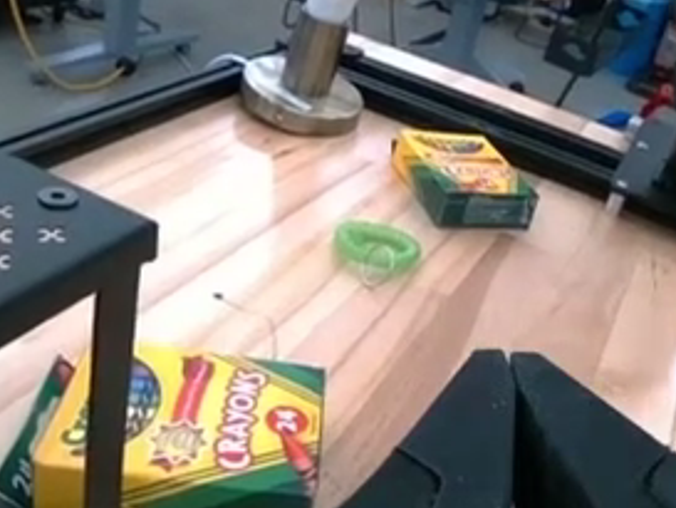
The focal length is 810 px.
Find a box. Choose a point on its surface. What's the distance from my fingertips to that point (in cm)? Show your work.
Where the fingertips would meet: pixel (511, 396), depth: about 11.0 cm
Box: pixel (471, 189), depth: about 53.6 cm
Ahead = object depth - fingertip depth = 53.6 - 11.0 = 42.6 cm
Right of the fingertips: about 1.3 cm
Down from the fingertips: about -6.3 cm
Straight-line distance = sqrt(ahead^2 + right^2 + down^2) = sqrt(42.6^2 + 1.3^2 + (-6.3)^2) = 43.1 cm
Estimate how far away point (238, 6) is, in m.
3.444
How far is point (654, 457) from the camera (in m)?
0.074
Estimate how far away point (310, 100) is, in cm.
61.7
